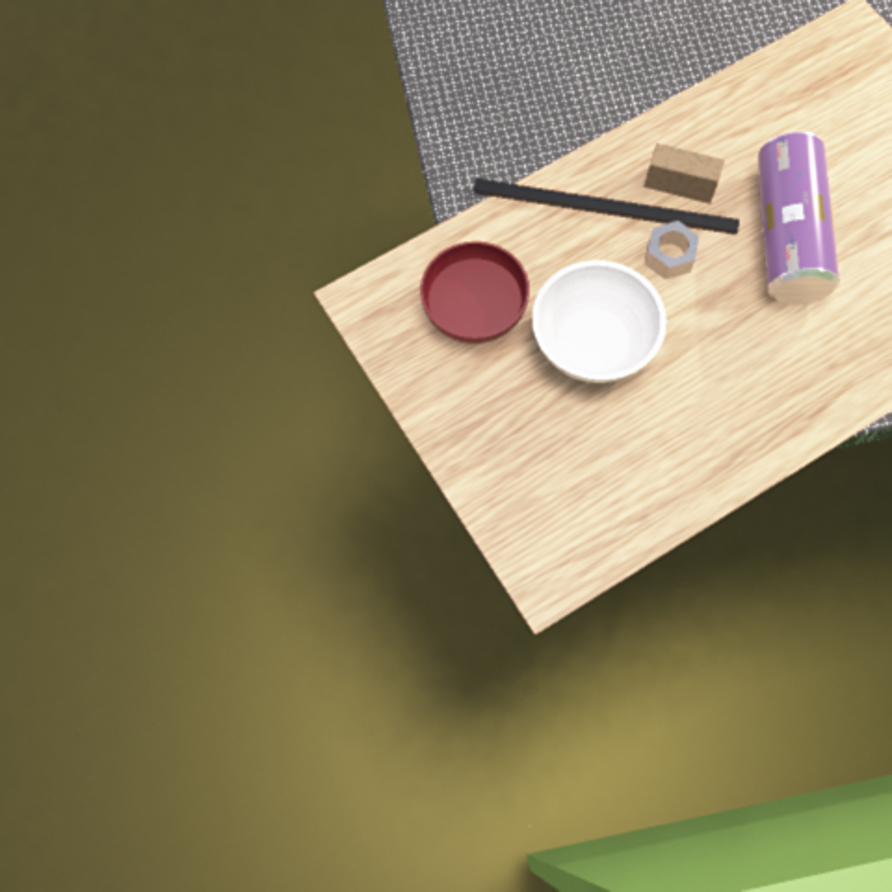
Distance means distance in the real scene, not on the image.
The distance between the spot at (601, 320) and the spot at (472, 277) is 11.0 centimetres.
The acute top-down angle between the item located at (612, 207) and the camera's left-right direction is 12 deg.
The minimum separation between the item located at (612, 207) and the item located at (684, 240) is 0.9 centimetres.
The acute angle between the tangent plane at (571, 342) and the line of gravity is 89 deg.
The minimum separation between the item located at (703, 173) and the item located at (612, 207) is 1.4 centimetres.
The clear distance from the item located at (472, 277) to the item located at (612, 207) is 6.1 centimetres.
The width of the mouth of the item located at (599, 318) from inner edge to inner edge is 9.4 centimetres.
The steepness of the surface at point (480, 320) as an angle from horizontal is 0 deg.
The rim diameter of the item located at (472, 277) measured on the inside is 8.3 centimetres.
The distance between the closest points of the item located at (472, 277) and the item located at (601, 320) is 1.0 centimetres.
